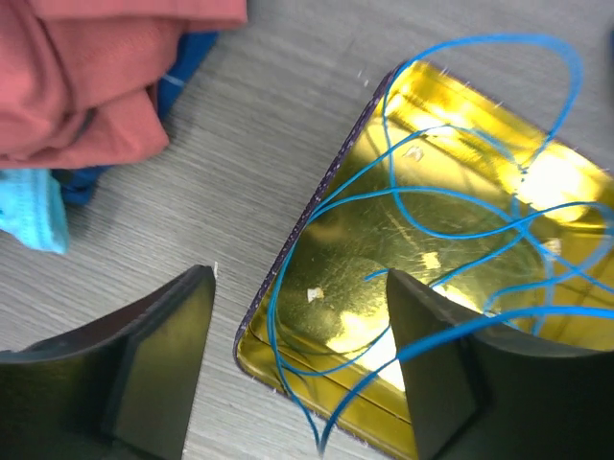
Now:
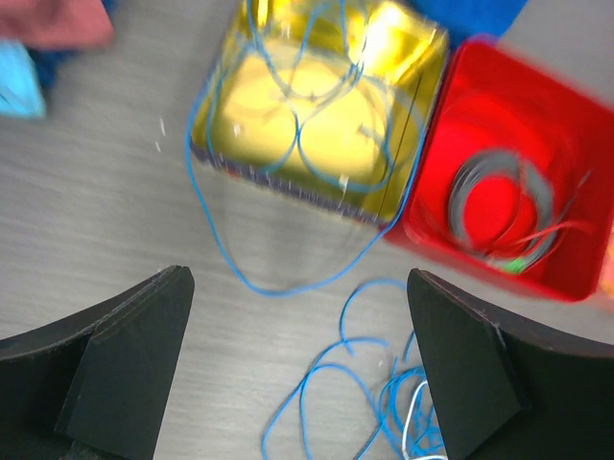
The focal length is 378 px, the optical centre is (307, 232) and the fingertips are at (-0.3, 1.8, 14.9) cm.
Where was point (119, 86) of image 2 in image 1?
[167, 206]
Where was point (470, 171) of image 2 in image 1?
out of view
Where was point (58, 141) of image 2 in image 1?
[83, 269]
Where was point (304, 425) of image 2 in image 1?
out of view
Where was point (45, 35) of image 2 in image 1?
[81, 159]
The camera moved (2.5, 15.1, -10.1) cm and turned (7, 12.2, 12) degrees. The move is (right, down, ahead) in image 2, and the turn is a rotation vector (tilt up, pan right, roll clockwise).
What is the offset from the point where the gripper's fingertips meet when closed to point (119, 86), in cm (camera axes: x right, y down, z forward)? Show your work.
Match in image 1: (167, 206)
Lens distortion: small
Without the rotation = (167, 206) rotated by (-7, -12.2, -12) degrees = (68, 294)
Shift in y = 294 − 86 = 208 px
Pixels from centre = 294 − 232 = 62 px
Depth = (focal length × move down − pixels from centre × move ahead) ÷ shift = (378 × 15.1 − 62 × (-10.1)) ÷ 208 = (5707.8 − (-626.2)) ÷ 208 = 6334 ÷ 208 = 30.5 cm
Right of the camera ≈ -15.4 cm
Down from the camera ≈ -11.9 cm
From the fingertips = (right, down, depth) − fingertips = (-15.4, -11.9, 30.5) − (-0.3, 1.8, 14.9) = (-15.1, -13.7, 15.6) cm
Would closing now pinch that exact spot? no
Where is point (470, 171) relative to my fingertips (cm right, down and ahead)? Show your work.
Match in image 1: out of view, so can't triangulate
Depth by eye ≈ 35.4 cm
Right of the camera ≈ 15.4 cm
Down from the camera ≈ -5.8 cm
From the fingertips = (right, down, depth) − fingertips = (15.4, -5.8, 35.4) − (-0.3, 1.8, 14.9) = (15.7, -7.6, 20.5) cm
Would closing now pinch that exact spot? no
